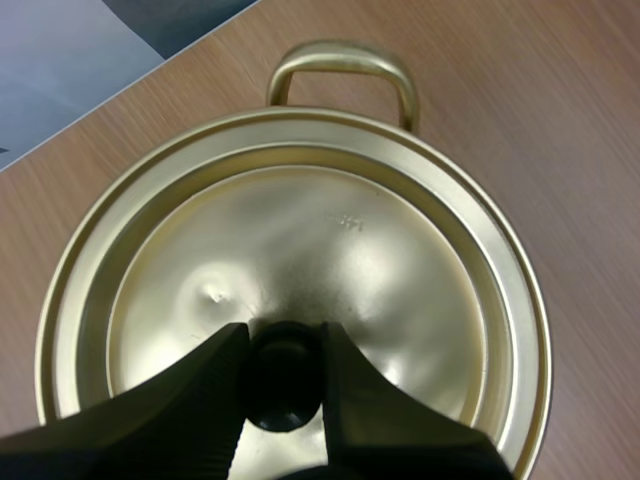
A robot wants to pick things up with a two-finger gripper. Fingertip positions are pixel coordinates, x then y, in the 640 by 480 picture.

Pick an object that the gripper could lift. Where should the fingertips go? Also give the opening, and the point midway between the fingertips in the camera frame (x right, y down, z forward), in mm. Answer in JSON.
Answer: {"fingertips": [[261, 90], [438, 122]], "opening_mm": 70, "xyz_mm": [8, -52, 150]}

